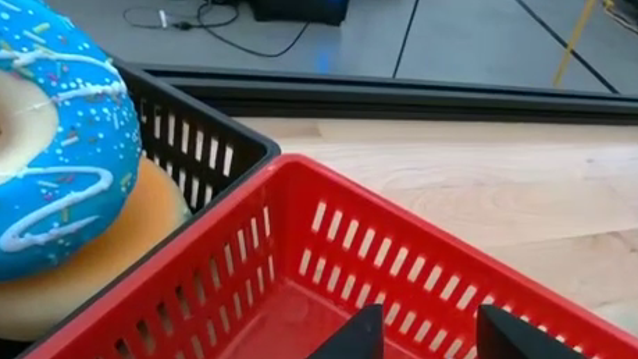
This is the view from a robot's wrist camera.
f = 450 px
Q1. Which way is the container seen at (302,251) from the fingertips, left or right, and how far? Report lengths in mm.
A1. 45 millimetres left

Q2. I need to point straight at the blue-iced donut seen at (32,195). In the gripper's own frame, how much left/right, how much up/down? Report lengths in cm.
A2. 10.5 centimetres left, 2.6 centimetres up

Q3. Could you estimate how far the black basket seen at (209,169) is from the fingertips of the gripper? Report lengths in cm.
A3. 12.0 centimetres

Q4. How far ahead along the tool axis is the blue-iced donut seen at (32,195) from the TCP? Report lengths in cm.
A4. 1.9 centimetres

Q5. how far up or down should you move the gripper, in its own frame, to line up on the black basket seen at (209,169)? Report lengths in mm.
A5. 21 millimetres up

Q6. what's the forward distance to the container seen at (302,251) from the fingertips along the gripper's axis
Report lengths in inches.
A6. 2.9 inches

